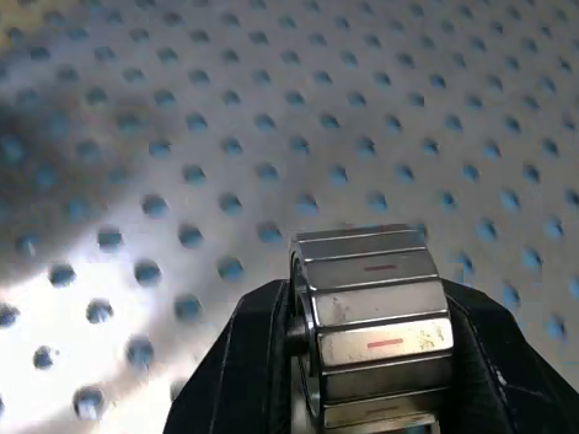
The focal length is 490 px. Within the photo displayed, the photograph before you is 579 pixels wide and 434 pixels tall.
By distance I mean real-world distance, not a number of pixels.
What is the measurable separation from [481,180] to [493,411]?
0.344ft

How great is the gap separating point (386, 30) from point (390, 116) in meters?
0.048

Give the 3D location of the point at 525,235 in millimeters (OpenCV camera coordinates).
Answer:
(71, 6, 144)

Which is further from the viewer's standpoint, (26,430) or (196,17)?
(196,17)

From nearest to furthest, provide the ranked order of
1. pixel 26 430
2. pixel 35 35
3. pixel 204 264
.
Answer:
pixel 26 430 < pixel 204 264 < pixel 35 35

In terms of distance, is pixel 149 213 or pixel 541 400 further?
pixel 149 213

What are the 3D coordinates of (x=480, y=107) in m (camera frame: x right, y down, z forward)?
(0.068, -0.039, 0.174)

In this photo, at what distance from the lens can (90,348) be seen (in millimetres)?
117

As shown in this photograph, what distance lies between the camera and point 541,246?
5.58 inches

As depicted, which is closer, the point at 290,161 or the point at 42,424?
the point at 42,424

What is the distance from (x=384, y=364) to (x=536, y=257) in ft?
0.288

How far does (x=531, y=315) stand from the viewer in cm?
13.0

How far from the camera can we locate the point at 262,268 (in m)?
0.131

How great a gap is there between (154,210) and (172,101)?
44 millimetres

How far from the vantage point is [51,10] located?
0.185m

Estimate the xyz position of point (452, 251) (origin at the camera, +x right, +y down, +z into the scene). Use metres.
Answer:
(0.047, 0.010, 0.139)

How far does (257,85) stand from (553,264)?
11.1 centimetres

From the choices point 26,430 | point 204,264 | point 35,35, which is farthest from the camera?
point 35,35

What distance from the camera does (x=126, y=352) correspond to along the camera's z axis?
11.6cm

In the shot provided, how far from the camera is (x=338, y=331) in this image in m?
0.076

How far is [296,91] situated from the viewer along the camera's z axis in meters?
0.171

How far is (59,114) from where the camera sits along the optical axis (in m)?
0.158

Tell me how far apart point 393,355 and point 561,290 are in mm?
85
